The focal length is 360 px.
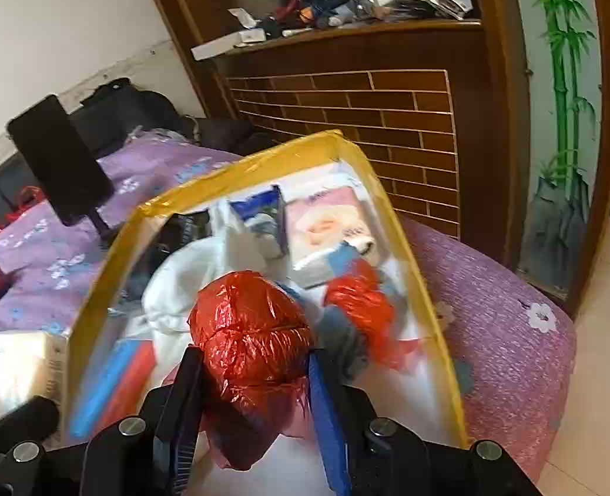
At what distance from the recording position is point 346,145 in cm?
29.7

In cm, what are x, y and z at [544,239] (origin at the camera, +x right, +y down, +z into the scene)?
(69.8, -3.1, 87.8)

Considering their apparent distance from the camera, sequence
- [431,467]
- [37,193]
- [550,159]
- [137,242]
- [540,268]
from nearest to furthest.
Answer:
[431,467] < [137,242] < [550,159] < [540,268] < [37,193]

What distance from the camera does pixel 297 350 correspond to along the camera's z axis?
0.114 m

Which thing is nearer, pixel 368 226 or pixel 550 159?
pixel 368 226

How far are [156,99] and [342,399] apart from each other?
1.782 m

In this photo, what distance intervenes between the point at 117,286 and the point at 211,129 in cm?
122.2

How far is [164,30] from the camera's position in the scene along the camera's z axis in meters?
1.629

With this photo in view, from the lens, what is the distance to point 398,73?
2.537ft

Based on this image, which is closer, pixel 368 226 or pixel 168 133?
pixel 368 226

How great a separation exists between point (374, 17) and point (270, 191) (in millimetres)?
736

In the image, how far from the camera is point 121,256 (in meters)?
0.303

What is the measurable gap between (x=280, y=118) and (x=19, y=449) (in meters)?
1.245

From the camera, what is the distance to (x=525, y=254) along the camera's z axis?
0.961 m

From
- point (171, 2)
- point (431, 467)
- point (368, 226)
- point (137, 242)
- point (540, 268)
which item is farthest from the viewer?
point (171, 2)

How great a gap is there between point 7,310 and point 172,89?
1.725 meters

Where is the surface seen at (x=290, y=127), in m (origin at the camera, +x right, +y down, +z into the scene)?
(-0.041, -0.407, 1.178)

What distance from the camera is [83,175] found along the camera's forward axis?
35.8cm

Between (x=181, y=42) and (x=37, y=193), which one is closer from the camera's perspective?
(x=37, y=193)

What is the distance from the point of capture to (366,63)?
807 mm

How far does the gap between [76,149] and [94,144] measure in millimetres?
1295

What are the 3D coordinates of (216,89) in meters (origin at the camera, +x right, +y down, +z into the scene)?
(-0.390, -0.742, 1.533)

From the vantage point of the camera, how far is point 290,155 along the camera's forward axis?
0.337 m
